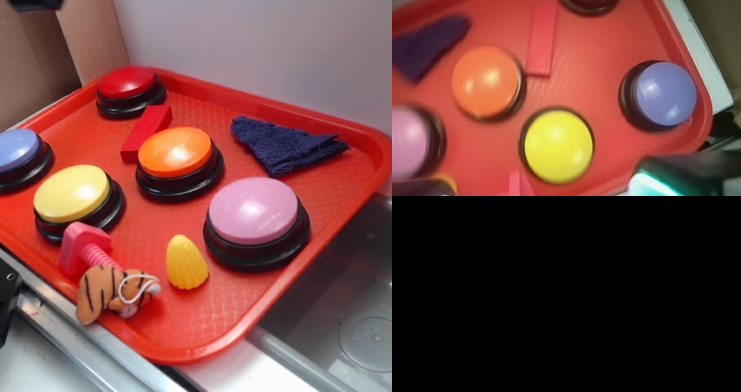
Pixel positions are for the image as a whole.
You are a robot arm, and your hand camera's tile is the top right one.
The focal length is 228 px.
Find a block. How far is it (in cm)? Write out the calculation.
Pixel: (542, 36)
Endpoints: (530, 35), (554, 38)
Size in the image = sqrt((554 - 530)^2 + (38 - 35)^2) = 24 px
Real size: about 2.8 cm
Distance from the camera = focal length * real size / size in the image = 228 * 2.8 / 24 = 26.6 cm
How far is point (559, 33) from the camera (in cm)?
28.2
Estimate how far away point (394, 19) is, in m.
0.274
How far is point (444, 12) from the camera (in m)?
0.284
